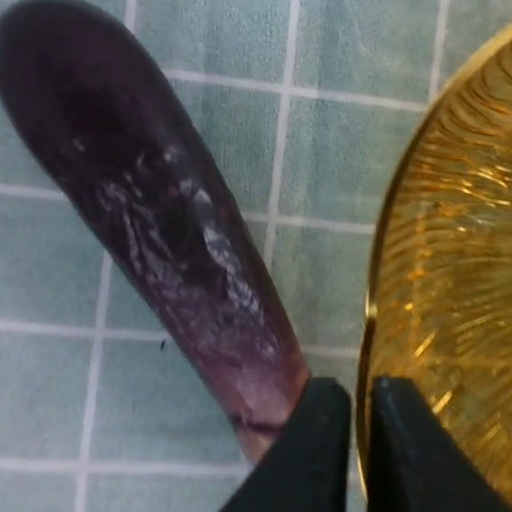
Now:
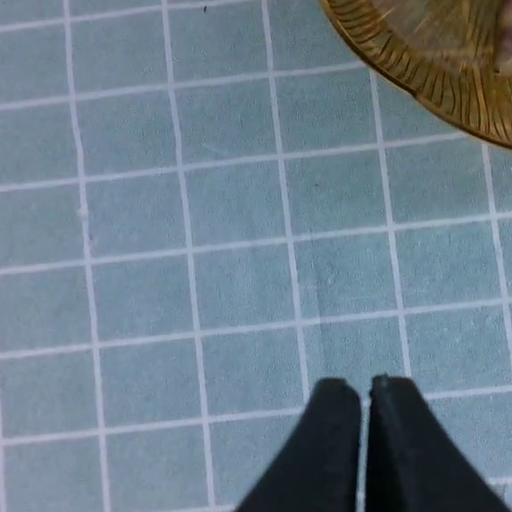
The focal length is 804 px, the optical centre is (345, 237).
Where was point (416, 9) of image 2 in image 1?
[473, 415]
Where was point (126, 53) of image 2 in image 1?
[35, 393]
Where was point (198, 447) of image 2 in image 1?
out of view
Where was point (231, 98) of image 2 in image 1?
[186, 491]
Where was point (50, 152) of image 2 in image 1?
out of view
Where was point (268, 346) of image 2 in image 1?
out of view
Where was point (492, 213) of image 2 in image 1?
out of view
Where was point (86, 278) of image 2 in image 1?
out of view
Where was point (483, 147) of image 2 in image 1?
out of view
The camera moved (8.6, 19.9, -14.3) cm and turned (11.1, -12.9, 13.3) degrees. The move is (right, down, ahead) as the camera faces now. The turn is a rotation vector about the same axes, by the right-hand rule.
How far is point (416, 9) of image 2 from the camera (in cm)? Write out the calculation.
In image 1: (473, 415)
Lens distortion: small
With the camera's turn undone = (473, 415) rotated by (-11.1, 12.9, -13.3) degrees = (747, 544)
Disparity in y = 544 - 9 = 535 px
Pixels from centre = 544 - 237 = 307 px
Depth = (focal length * move down - pixels from centre * move ahead) / disparity = (804 * 19.9 - 307 * (-14.3)) / 535 = (15999.6 - (-4390.1)) / 535 = 20389.7 / 535 = 38.1 cm
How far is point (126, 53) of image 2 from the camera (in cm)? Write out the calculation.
In image 1: (35, 393)
Lens distortion: small
With the camera's turn undone = (35, 393) rotated by (-11.1, 12.9, -13.3) degrees = (277, 598)
Disparity in y = 598 - 53 = 545 px
Pixels from centre = 598 - 237 = 361 px
Depth = (focal length * move down - pixels from centre * move ahead) / disparity = (804 * 19.9 - 361 * (-14.3)) / 545 = (15999.6 - (-5162.3)) / 545 = 21161.9 / 545 = 38.8 cm
